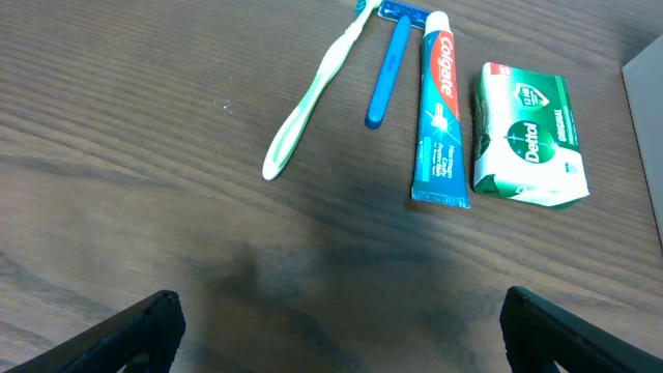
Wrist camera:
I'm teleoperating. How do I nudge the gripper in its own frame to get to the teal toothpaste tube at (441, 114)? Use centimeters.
6.5 centimeters right, 2.3 centimeters up, 13.0 centimeters forward.
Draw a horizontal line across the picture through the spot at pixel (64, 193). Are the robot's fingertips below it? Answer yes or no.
Yes.
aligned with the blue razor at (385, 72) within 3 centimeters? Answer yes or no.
No.
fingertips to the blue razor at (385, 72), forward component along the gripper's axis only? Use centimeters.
Approx. 16.5 centimeters.
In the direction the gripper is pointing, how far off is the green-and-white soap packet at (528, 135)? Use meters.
Approx. 0.112 meters.
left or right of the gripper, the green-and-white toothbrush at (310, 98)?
Left.
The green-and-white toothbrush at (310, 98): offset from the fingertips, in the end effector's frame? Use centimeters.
1.4 centimeters left, 3.0 centimeters up, 13.9 centimeters forward.
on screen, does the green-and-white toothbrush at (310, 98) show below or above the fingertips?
Above.
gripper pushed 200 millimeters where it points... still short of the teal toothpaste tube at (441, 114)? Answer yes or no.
No.
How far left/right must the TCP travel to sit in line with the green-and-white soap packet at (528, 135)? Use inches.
4.3 inches right.
